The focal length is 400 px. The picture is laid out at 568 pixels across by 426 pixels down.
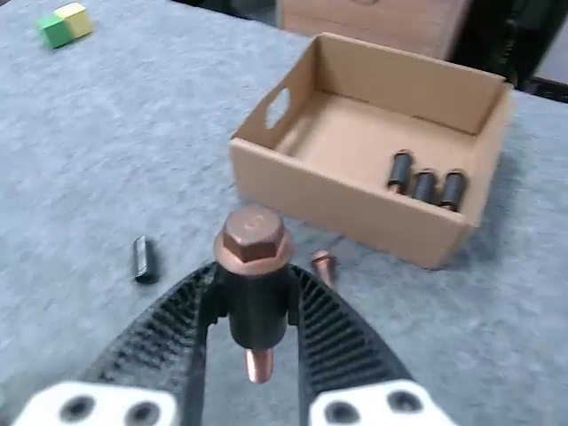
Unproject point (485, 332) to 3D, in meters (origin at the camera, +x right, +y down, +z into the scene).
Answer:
(0.142, 0.085, 0.278)

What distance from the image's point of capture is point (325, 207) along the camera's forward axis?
317 millimetres

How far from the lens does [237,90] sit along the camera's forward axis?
1.510 ft

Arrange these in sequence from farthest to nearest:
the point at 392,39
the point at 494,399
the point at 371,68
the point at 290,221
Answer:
the point at 392,39 → the point at 371,68 → the point at 290,221 → the point at 494,399

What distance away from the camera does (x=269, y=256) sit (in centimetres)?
11.4

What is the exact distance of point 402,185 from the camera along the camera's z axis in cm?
34.8

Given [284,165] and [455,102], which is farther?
[455,102]

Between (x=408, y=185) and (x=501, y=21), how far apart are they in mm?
1119

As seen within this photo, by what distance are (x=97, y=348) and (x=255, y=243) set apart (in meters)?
0.23

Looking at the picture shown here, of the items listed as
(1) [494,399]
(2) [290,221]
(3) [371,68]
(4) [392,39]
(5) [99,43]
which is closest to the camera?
(1) [494,399]

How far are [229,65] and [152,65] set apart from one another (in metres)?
0.10

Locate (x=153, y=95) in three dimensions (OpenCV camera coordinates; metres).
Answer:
(-0.144, -0.130, 0.465)

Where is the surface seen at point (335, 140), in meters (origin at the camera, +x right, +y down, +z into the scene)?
(0.056, -0.067, 0.398)

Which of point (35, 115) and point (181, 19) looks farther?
point (181, 19)

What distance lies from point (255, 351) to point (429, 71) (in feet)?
1.09

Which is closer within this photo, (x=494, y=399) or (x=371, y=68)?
(x=494, y=399)

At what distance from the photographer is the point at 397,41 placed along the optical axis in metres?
1.07

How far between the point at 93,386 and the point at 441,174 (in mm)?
346

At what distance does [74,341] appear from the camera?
0.29 m

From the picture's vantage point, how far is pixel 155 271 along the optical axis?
1.035ft

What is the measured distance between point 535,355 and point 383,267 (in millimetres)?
112

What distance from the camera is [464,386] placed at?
0.844 ft

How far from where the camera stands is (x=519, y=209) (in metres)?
0.34
